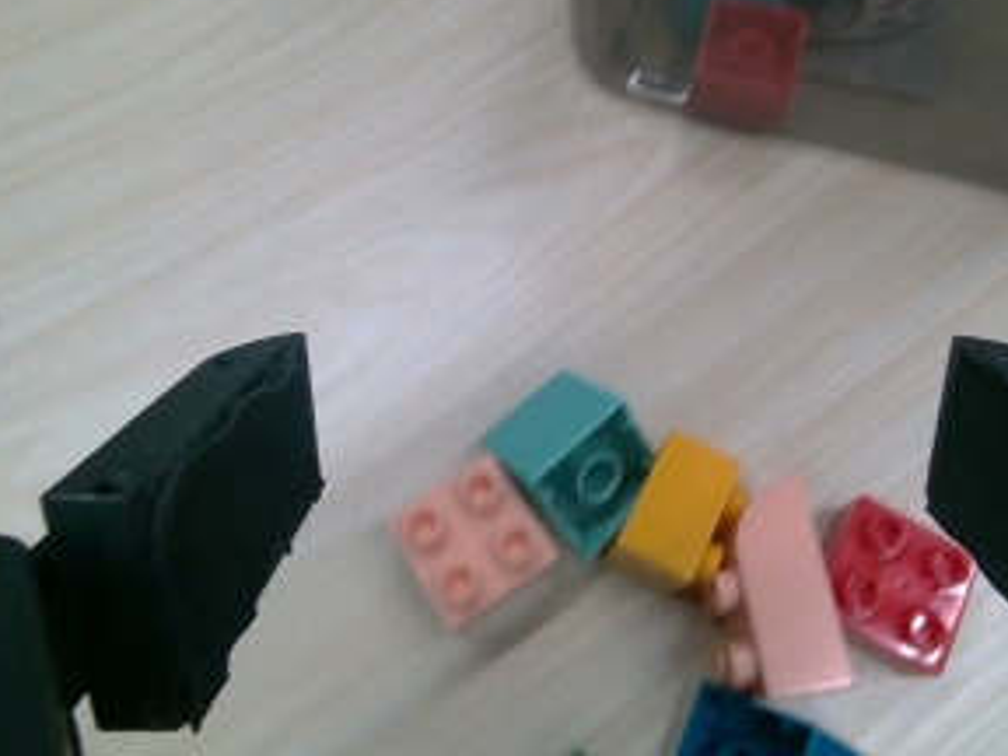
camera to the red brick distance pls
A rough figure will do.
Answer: around 9 inches
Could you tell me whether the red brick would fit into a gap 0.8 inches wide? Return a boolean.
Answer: false
